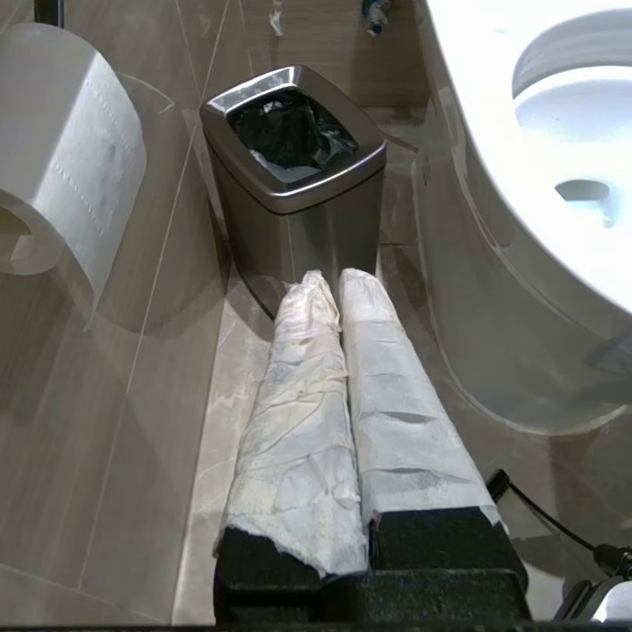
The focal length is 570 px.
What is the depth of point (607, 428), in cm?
76.1
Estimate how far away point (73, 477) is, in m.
0.455
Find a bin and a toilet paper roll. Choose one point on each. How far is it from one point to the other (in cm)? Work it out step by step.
Bin: pixel (297, 143), depth ≈ 75.7 cm
Toilet paper roll: pixel (35, 150), depth ≈ 23.9 cm
Offset in the image plane ≈ 20.5 cm
Depth offset = 75.7 − 23.9 = 51.8 cm
Total distance = √(offset in the image plane² + depth offset²) = √(20.5² + 51.8²) = 55.7 cm
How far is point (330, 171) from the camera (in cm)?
65.9
